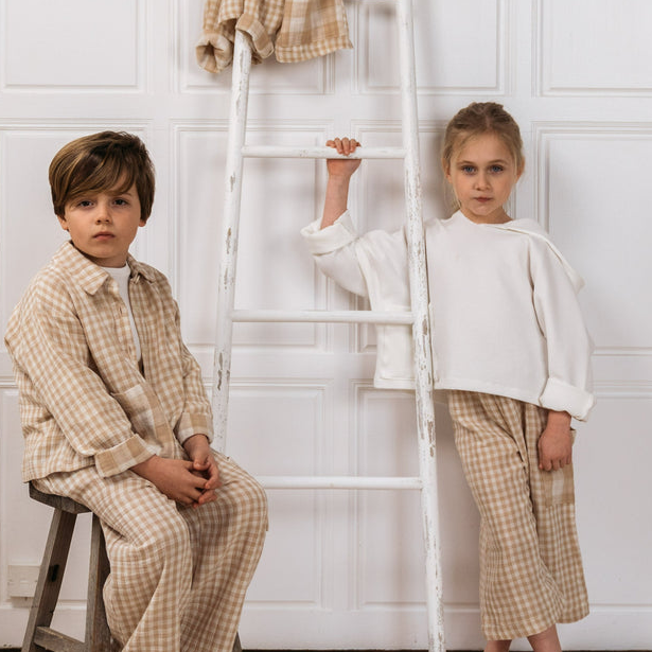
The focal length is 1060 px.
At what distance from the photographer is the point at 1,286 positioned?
2410 mm

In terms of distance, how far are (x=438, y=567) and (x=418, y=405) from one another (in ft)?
1.13

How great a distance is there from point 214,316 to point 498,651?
97 centimetres

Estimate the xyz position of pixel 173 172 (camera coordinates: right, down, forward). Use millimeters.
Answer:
(-345, -345, 2412)

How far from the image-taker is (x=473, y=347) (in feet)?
7.45

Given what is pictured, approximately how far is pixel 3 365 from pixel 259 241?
0.65 meters

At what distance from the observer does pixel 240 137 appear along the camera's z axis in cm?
229

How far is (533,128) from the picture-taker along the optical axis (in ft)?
8.08

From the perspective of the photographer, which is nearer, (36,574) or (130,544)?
(130,544)

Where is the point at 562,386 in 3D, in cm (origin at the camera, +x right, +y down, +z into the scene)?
(49, 13, 223)

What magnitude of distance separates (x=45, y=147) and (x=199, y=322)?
1.72ft

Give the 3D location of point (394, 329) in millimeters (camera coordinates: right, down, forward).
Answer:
(149, 8, 2320)

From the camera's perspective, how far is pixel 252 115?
243cm

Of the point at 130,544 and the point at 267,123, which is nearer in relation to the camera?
the point at 130,544

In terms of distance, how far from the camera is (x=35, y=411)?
73.6 inches

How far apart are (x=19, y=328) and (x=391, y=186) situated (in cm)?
96

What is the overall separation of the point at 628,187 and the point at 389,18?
66cm

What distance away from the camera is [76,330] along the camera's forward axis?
185 cm

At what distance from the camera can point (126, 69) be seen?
242 cm

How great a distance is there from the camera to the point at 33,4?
2414 mm

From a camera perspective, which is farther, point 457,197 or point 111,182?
point 457,197
